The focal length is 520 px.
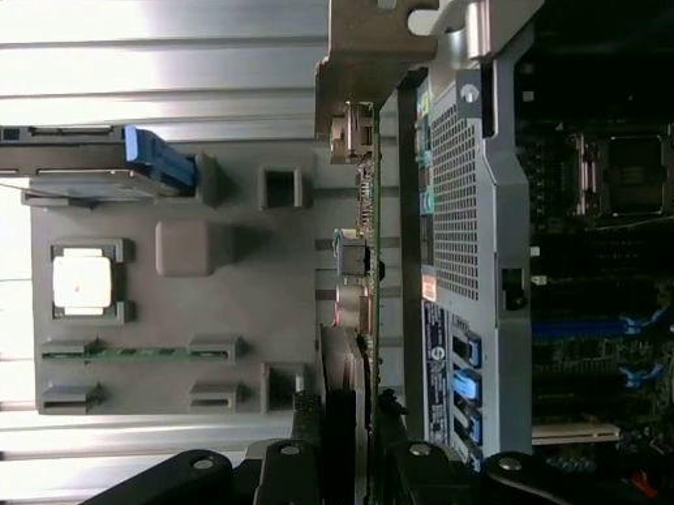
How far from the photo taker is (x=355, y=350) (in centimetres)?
14.6

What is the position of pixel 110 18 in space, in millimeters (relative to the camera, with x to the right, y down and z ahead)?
(-177, -182, 393)

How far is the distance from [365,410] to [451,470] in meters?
0.036

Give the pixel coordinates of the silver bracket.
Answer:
(363, 59)

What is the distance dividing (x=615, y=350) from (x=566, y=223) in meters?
0.107

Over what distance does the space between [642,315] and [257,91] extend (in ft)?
1.136

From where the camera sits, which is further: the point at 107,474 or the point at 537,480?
the point at 107,474

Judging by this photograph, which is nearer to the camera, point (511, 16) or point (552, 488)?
point (552, 488)

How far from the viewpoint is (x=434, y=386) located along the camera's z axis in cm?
39.9

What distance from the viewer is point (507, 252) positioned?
24.3 centimetres

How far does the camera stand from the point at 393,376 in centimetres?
41.0

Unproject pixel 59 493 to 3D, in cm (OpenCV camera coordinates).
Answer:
(-22.3, 19.3, 40.1)

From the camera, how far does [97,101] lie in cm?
39.4

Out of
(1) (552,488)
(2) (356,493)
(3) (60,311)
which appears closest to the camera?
(1) (552,488)

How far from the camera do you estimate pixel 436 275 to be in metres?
0.353

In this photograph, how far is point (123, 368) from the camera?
39.3cm

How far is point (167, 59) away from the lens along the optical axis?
0.396 meters

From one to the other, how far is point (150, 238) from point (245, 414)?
158 millimetres
